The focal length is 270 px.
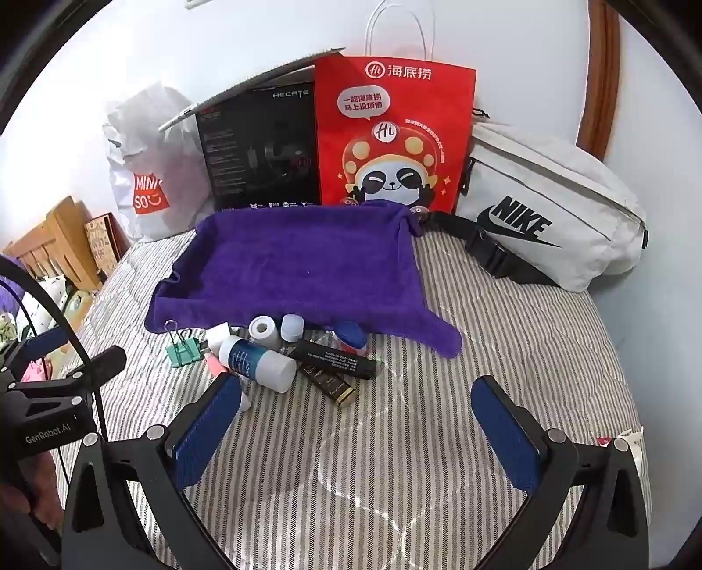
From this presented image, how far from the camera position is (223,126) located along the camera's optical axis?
0.338 metres

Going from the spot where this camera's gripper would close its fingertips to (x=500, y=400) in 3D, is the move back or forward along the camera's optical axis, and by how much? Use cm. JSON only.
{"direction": "back", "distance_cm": 4.9}

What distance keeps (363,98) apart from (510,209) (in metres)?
0.268

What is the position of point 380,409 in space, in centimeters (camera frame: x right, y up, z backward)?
(2.2, -10.4, -23.7)

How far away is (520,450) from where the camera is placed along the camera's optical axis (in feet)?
0.202

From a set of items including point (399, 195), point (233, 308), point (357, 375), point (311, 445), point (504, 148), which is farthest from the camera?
point (399, 195)

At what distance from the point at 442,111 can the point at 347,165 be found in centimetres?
17.0

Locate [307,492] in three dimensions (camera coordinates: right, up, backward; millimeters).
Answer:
(-41, -165, -182)

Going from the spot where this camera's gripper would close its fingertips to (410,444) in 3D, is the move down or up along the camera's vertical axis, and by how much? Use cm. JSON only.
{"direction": "down", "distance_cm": 9.5}

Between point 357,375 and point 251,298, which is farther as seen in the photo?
point 251,298

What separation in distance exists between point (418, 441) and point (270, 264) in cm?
29.3

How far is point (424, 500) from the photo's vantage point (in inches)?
6.91

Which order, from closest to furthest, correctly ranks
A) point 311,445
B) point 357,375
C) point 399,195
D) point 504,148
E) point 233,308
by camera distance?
point 311,445 < point 357,375 < point 233,308 < point 504,148 < point 399,195

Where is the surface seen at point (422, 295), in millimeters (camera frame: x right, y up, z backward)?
(71, 3, -285)

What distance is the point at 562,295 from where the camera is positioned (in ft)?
1.092

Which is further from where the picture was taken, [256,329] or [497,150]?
[497,150]

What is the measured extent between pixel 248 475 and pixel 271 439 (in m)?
0.043

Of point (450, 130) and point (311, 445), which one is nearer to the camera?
point (311, 445)

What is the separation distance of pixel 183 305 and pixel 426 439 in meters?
0.304

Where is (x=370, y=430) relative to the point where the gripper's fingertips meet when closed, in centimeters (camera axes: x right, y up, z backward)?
(1.2, -8.4, -9.4)

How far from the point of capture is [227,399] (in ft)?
0.292

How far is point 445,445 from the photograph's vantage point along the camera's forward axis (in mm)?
210

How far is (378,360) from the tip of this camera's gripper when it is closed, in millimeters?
146

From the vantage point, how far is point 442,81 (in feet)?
0.894

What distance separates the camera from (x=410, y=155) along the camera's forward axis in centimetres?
36.1

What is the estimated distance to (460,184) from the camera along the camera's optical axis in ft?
1.299

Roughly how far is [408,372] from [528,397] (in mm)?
140
